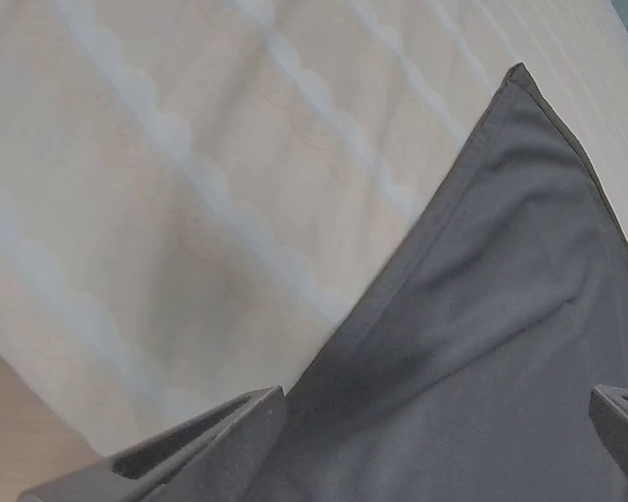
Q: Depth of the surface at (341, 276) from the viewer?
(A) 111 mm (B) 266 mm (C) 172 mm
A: C
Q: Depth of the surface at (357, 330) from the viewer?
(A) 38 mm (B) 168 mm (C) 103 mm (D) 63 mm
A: B
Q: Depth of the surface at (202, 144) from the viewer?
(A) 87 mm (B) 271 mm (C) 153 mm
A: C
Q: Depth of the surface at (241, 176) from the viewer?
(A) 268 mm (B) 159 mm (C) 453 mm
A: B
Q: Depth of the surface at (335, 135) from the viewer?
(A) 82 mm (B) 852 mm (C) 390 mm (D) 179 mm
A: D
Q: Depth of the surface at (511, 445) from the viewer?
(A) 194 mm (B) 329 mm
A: A
